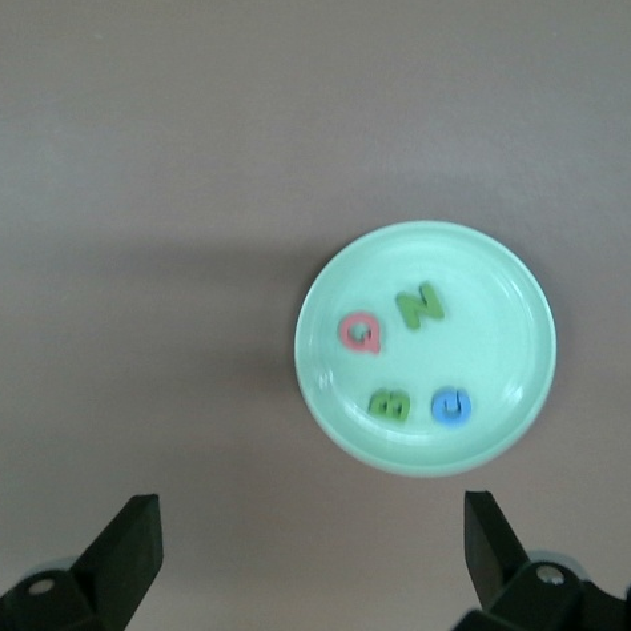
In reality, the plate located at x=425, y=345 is 19.8 centimeters wide.
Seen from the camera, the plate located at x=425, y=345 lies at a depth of 41.4 centimeters.
